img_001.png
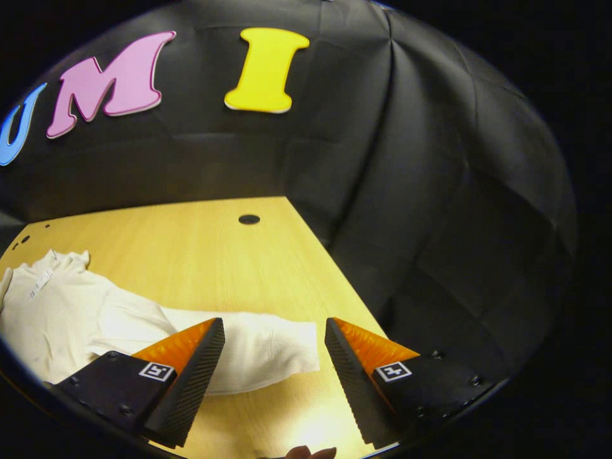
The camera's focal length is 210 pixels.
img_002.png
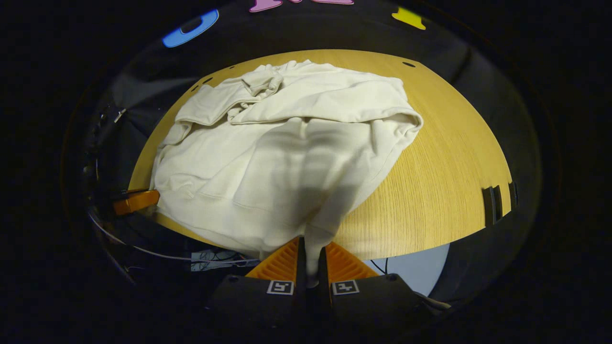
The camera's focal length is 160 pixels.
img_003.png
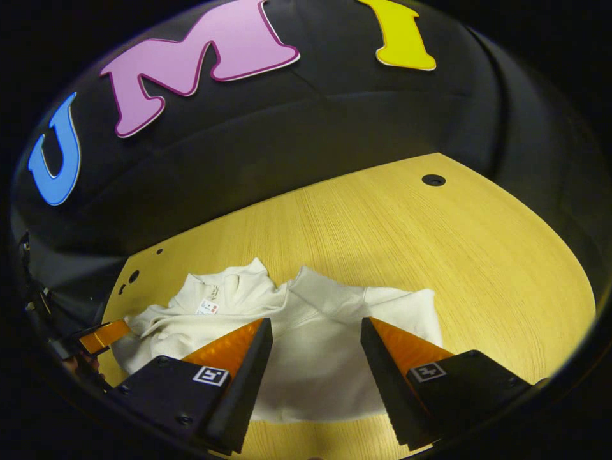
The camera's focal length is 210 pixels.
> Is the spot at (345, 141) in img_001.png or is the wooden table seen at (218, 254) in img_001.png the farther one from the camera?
the spot at (345, 141) in img_001.png
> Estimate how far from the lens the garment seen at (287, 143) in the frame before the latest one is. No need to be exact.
about 18cm
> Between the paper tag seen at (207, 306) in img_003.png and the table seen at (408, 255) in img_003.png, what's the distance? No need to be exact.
about 31cm
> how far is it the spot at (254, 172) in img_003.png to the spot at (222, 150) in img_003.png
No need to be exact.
about 9cm
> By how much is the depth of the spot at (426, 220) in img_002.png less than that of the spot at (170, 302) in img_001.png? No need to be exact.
9cm
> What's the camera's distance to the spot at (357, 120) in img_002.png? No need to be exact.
about 20cm
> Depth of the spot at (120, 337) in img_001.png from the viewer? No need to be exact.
about 13cm
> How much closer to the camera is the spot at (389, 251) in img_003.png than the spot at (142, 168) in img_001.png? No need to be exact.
11cm
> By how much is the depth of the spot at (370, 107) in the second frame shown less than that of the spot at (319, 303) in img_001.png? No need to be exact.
9cm
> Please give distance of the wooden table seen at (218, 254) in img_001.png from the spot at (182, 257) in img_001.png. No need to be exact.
about 7cm
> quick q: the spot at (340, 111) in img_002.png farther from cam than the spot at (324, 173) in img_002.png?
yes
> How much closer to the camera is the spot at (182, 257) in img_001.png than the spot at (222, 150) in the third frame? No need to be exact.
5cm
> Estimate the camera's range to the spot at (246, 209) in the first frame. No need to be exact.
about 53cm
